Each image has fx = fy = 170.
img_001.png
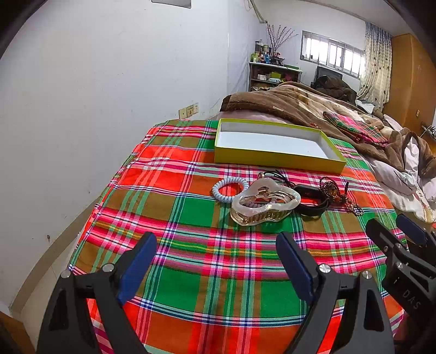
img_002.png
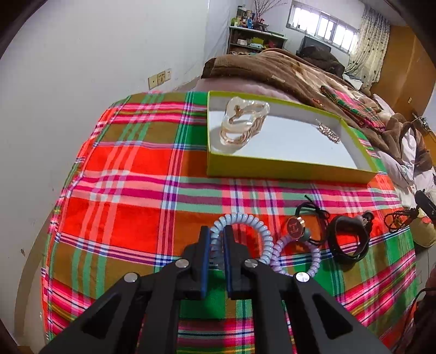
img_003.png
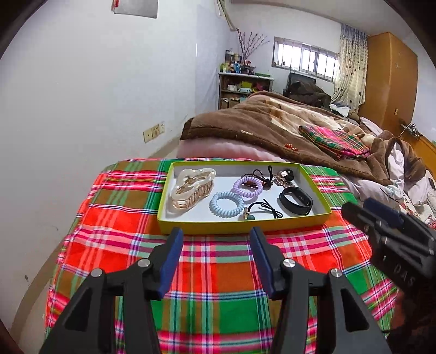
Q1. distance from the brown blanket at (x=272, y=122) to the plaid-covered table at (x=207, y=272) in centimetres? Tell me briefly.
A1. I get 65.3 centimeters.

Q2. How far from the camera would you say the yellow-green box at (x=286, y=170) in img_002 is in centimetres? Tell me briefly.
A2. 16.9 centimeters, roughly.

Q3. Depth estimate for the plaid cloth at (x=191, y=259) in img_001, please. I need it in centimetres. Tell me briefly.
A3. Approximately 17.5 centimeters.

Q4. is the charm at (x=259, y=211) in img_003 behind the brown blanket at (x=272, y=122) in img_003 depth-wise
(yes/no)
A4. no

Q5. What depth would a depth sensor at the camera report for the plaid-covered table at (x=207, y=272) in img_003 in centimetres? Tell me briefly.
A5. Roughly 19.2 centimeters.

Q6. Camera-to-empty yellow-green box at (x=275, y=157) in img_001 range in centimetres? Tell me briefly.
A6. Roughly 28.4 centimeters from the viewpoint.

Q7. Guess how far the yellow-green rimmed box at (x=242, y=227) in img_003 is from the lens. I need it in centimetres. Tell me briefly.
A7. It's 22.6 centimeters away.

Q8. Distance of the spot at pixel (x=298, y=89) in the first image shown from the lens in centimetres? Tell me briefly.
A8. Maybe 96.8 centimeters.

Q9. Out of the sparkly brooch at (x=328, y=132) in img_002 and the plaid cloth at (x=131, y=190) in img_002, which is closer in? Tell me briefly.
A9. The plaid cloth is nearer the lens.

